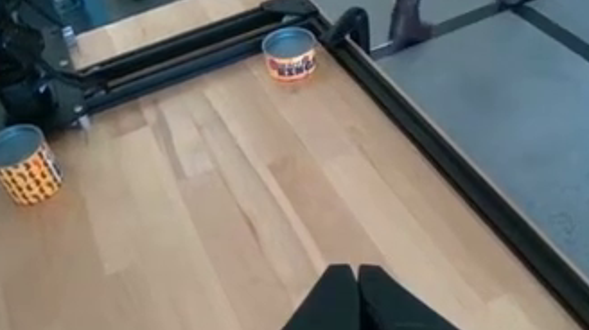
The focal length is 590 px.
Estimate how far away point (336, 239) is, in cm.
54.5
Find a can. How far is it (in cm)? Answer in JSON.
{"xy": [18, 158], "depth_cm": 59.0}
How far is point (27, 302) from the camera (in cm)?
54.0
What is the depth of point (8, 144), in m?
0.607
